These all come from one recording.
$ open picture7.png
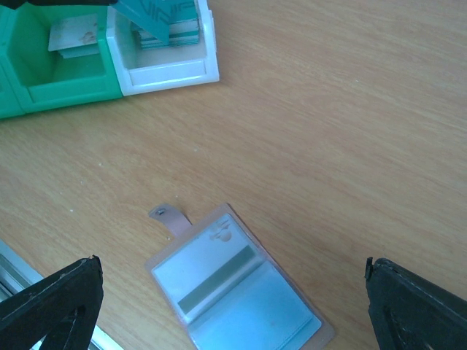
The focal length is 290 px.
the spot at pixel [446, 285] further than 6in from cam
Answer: Yes.
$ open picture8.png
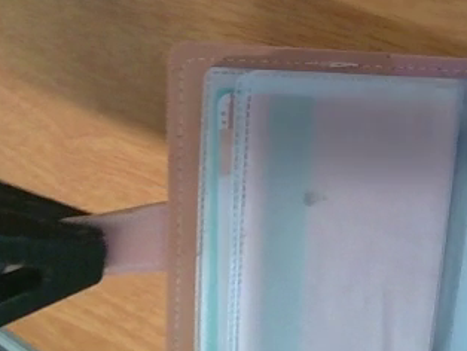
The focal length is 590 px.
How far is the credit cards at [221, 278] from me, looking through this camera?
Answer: ~6.2in.
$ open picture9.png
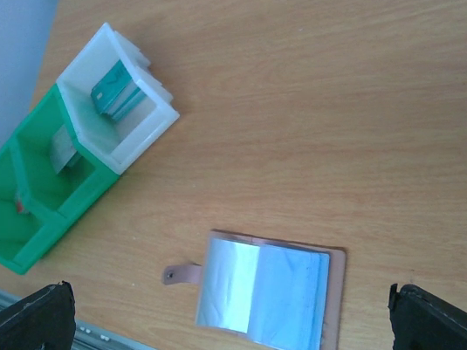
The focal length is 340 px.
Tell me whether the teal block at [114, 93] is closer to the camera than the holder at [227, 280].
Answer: No.
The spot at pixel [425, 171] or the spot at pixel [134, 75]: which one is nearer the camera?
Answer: The spot at pixel [425, 171].
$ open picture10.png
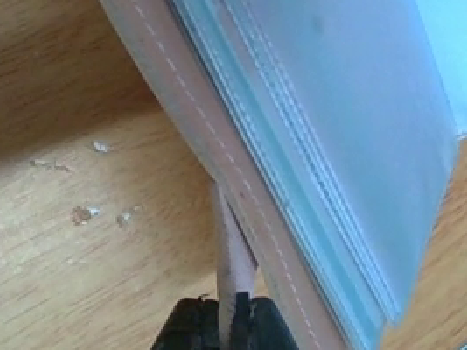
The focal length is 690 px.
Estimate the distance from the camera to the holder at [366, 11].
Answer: ~5.4in.
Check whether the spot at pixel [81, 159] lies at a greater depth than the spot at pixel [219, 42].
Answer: Yes.
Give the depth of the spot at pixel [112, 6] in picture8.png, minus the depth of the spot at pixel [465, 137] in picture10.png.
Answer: 1.2in.
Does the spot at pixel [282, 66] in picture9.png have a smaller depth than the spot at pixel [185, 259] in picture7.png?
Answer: No.
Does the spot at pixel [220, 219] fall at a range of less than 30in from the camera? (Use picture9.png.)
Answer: Yes.
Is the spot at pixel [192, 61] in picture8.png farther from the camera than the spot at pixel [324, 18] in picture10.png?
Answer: Yes.
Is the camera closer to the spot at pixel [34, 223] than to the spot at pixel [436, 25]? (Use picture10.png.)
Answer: Yes.
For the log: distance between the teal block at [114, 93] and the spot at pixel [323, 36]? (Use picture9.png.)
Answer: ~12.0in.
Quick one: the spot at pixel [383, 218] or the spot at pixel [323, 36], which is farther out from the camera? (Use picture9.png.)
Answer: The spot at pixel [323, 36].
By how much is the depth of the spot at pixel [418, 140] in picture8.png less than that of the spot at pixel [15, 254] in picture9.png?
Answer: 15.0in.
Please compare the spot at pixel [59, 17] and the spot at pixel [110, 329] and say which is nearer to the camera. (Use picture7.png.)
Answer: The spot at pixel [110, 329].
